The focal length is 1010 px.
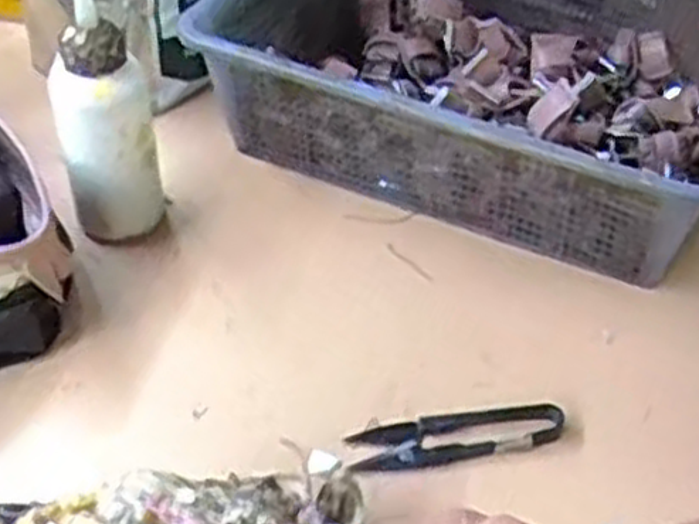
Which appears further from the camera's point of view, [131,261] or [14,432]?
[131,261]

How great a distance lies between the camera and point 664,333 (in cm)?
50.4

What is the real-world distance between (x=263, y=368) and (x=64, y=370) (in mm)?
91

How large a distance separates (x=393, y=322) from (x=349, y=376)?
4.2 cm

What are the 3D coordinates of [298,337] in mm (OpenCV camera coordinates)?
(-25, 37, 511)

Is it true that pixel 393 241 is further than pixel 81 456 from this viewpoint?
Yes

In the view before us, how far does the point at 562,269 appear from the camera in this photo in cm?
54.3

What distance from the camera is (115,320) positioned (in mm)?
513

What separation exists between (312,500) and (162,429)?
4.03 inches

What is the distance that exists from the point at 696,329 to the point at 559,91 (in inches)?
5.66

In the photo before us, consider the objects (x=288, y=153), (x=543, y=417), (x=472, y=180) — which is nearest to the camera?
(x=543, y=417)

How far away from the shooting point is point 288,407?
1.560 ft

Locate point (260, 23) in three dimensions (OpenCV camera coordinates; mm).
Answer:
(-55, -148, 628)

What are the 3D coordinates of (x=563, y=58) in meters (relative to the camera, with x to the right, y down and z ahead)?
(0.127, -0.121, 0.588)

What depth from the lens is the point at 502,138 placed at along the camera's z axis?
0.482 metres

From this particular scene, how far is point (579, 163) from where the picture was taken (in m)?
0.470

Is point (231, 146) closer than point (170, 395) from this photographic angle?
No

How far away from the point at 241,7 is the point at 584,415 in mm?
321

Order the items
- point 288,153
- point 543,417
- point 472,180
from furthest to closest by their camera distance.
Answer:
point 288,153
point 472,180
point 543,417

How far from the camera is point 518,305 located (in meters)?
0.522

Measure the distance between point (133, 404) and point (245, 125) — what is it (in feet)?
0.615

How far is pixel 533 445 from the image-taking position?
459 millimetres

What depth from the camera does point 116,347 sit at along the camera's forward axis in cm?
50.1
